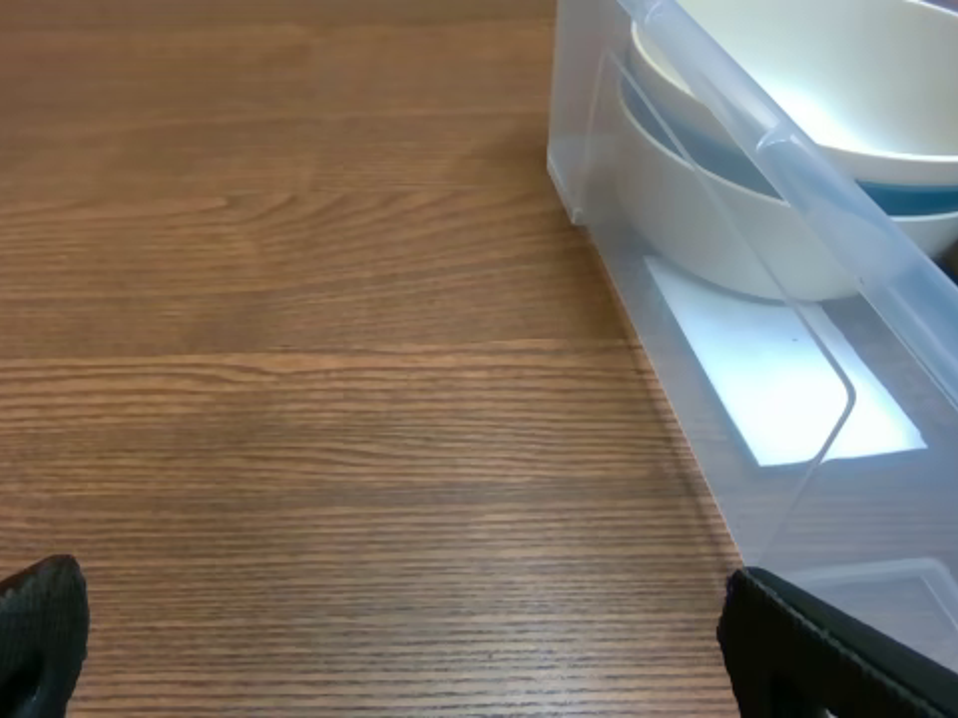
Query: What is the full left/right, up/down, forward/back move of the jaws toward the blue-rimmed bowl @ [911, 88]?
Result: The gripper-frame move from the fingertips to the blue-rimmed bowl @ [911, 88] is 0.240 meters right, 0.054 meters up and 0.263 meters forward.
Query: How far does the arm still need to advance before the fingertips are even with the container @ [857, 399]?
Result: Along where the gripper points, the separation between its tips and the container @ [857, 399] is 0.162 meters.
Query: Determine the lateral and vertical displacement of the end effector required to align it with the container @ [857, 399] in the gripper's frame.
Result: The sideways and vertical offset from the gripper's axis to the container @ [857, 399] is 0.186 meters right and 0.059 meters down.
